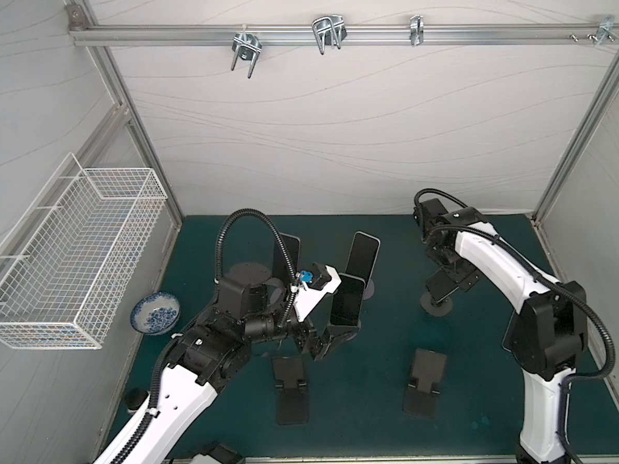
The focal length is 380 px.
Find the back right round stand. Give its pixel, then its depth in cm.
(440, 308), 103.1 cm
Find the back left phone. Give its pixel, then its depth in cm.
(285, 256), 55.2 cm
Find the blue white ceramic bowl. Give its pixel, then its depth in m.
(163, 309), 0.998 m
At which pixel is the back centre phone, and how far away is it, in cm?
(365, 249), 97.2 cm
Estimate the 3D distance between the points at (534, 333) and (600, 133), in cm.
74.9
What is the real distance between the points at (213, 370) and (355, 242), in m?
0.56
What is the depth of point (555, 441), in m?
0.63
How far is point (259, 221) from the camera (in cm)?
53.9
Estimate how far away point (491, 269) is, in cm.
61.7
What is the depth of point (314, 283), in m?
0.56
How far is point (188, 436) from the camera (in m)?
0.48
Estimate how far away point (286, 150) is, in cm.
107.3
